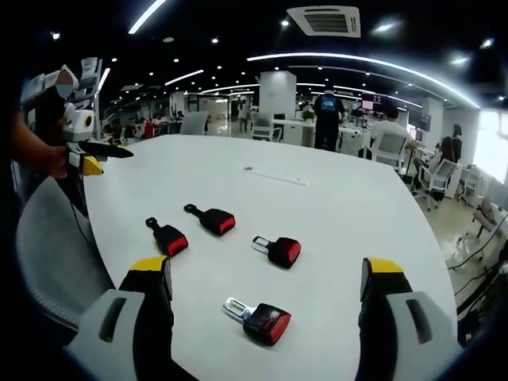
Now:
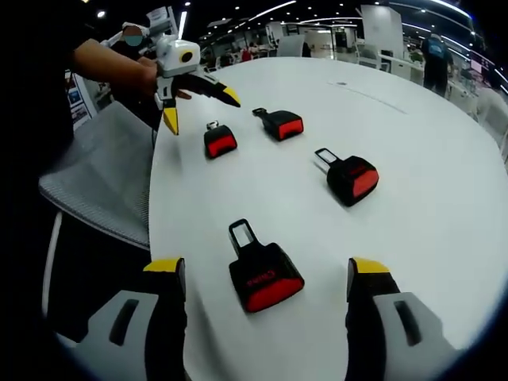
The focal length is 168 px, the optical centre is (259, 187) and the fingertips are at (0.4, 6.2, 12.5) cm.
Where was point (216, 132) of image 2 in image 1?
[166, 233]
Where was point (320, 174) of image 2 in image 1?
[261, 255]
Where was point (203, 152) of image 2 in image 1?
[158, 250]
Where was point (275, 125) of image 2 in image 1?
[213, 222]
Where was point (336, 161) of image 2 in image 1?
[269, 244]
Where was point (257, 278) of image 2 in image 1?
[270, 318]
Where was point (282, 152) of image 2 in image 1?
[225, 244]
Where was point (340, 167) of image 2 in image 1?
[275, 247]
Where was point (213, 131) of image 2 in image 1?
[162, 232]
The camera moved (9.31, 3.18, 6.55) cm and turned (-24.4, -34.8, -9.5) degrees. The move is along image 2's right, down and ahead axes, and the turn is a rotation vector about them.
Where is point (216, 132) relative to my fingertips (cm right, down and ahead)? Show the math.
In image 1: (166, 233)
Lens distortion: too large to triangulate
Estimated depth ≈ 28.2 cm
Right of the camera ≈ -7.7 cm
Down from the camera ≈ -9.8 cm
Offset = (right, down, depth) - fingertips = (-7.7, -9.8, 28.2) - (0.4, 6.2, 12.5) = (-8.1, -16.0, 15.7) cm
Between the fingers? no
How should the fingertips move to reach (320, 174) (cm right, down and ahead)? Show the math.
In image 1: (261, 255)
Lens distortion: too large to triangulate
Estimated depth ≈ 20.6 cm
Right of the camera ≈ 7.8 cm
Down from the camera ≈ -1.7 cm
Offset = (right, down, depth) - fingertips = (7.8, -1.7, 20.6) - (0.4, 6.2, 12.5) = (7.4, -7.9, 8.1) cm
Between the fingers? no
